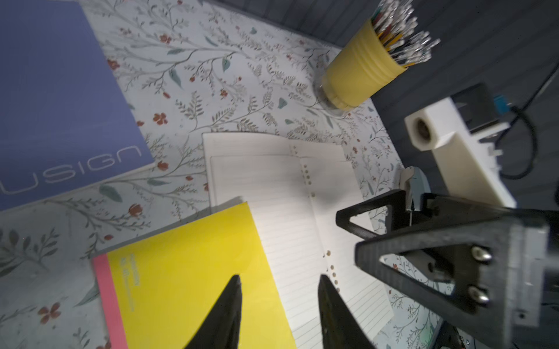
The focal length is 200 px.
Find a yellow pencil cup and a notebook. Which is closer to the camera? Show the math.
Yellow pencil cup: at (364, 68), depth: about 36.7 cm
Notebook: at (164, 278), depth: about 19.3 cm
Comparison: 19.3 < 36.7
Closer: notebook
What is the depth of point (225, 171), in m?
0.261
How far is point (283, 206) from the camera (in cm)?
29.1
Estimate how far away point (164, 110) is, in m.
0.255
